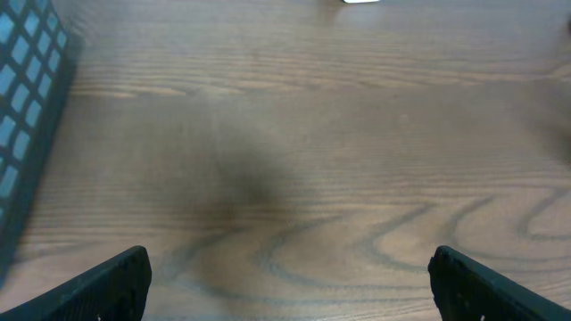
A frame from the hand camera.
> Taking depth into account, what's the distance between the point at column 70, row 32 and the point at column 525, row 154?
65.1 centimetres
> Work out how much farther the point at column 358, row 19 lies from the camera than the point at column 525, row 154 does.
9.5 centimetres
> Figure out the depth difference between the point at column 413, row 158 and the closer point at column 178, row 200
6.0 centimetres
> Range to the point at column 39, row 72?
29.0 centimetres
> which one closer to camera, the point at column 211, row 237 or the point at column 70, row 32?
the point at column 211, row 237
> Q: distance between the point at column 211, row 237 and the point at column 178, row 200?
5.5 centimetres
